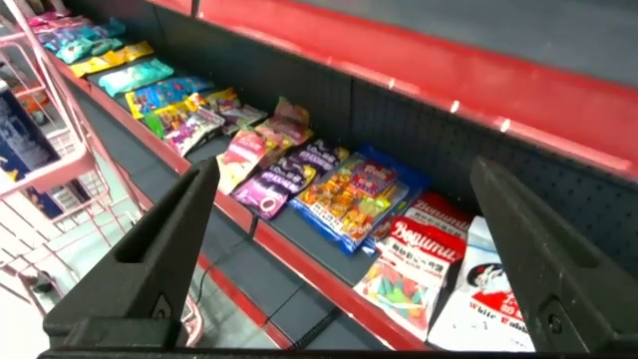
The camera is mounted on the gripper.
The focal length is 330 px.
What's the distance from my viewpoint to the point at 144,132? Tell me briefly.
Roughly 88.4 cm.
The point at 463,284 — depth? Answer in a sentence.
The point at 463,284 sits about 51.2 cm away.
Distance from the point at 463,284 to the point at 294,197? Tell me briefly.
Somewhere around 34.8 cm.
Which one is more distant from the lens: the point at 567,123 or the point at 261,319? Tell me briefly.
The point at 261,319.
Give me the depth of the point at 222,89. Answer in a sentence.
The depth is 105.3 cm.
